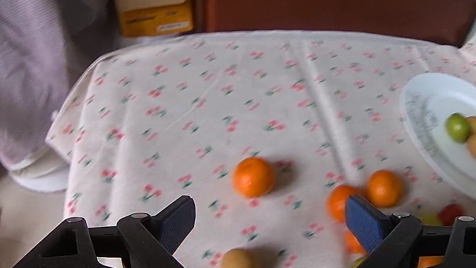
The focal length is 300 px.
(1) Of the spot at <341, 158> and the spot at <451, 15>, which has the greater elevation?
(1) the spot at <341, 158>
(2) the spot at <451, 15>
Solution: 2
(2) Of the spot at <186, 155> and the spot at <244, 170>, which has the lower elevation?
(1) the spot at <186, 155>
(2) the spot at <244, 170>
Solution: 1
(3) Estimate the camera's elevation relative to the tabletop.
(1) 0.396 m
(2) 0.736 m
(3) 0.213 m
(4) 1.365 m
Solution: 3
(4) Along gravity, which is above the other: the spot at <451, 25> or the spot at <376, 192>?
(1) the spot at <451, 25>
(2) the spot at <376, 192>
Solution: 1
